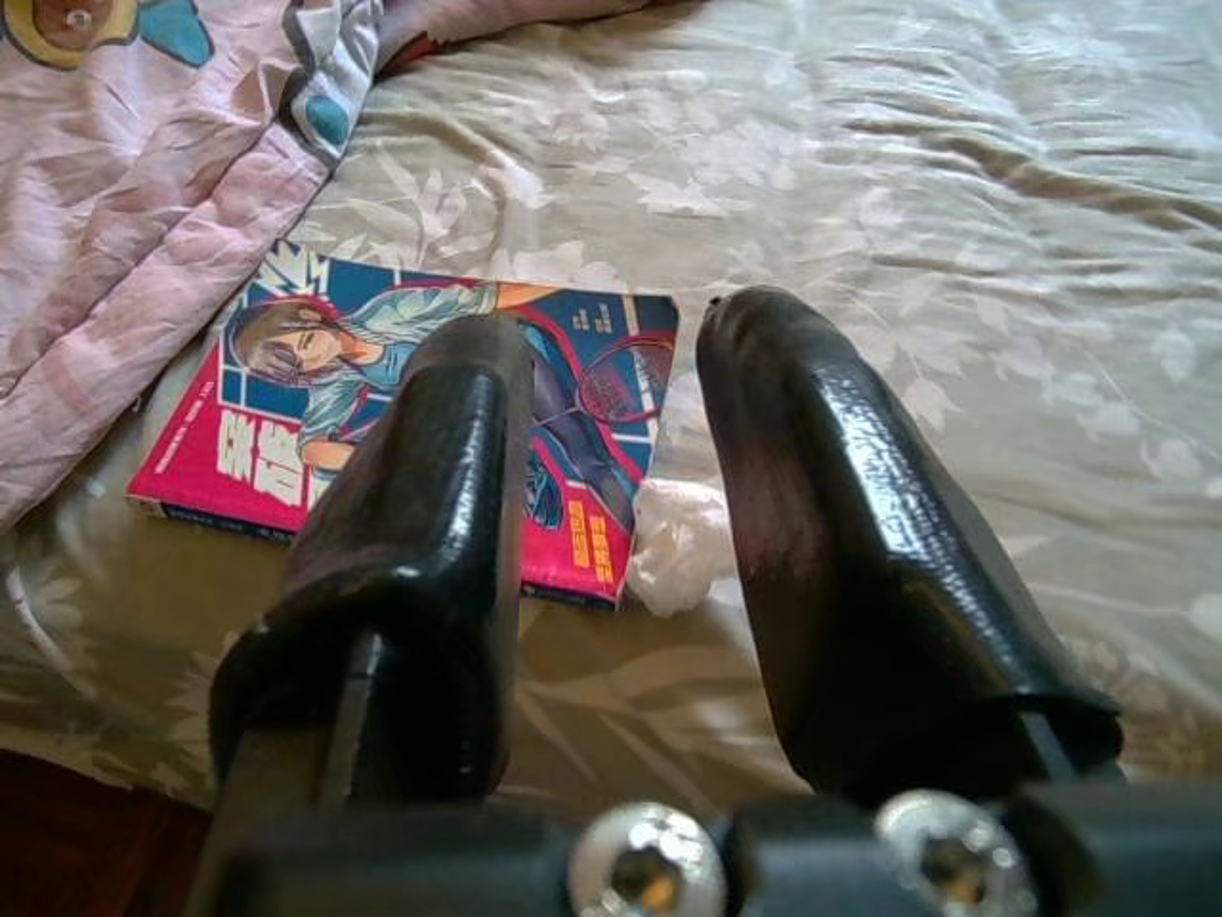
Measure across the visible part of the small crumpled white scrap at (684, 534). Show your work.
True size ≈ 5.5 cm
Endpoints: (675, 614), (691, 481)
Apparent size = √((691 − 675)² + (614 − 481)²) = 134 px
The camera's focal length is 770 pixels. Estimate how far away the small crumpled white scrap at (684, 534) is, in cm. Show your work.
Depth = focal length × true size / apparent size = 770 × 5.5 / 134 = 31.6 cm
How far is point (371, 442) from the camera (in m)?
0.084
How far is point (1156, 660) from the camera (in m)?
0.292
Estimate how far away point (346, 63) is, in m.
0.452
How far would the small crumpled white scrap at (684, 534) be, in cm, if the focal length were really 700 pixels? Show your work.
Depth = focal length × true size / apparent size = 700 × 5.5 / 134 = 28.7 cm
